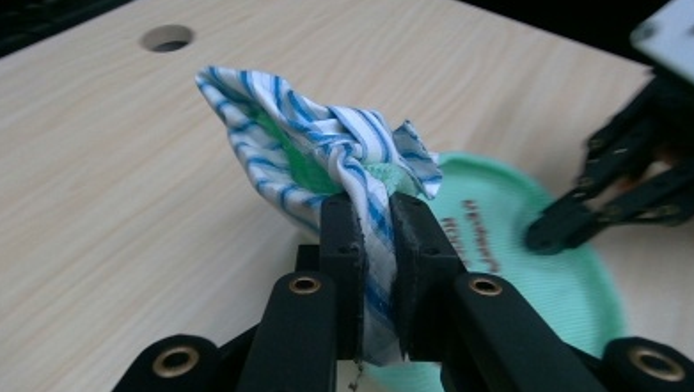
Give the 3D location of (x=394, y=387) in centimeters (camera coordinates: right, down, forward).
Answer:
(2.3, 9.2, 18.3)

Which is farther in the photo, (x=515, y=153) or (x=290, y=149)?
(x=515, y=153)

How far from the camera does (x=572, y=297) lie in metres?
0.224

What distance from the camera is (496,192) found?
0.880ft

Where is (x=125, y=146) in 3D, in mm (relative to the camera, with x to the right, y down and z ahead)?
(-161, -36, 272)

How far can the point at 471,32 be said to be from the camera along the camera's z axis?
1.303 feet

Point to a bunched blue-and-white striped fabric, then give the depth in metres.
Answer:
(316, 156), 0.119 metres

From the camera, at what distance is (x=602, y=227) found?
0.688ft

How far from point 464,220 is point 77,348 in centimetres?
23.0

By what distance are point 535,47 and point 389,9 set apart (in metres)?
0.154

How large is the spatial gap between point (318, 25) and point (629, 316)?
0.348 metres

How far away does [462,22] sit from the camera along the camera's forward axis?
410 mm

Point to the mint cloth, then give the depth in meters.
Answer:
(572, 281), 0.230 meters

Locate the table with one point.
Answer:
[94,208]

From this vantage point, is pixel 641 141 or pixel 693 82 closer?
pixel 693 82

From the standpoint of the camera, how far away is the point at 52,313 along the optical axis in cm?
19.7

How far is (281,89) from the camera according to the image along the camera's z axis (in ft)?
0.427

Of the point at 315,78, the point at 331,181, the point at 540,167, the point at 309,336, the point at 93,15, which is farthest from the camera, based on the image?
the point at 93,15

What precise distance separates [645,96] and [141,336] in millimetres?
286

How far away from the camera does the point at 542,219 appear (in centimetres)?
23.0
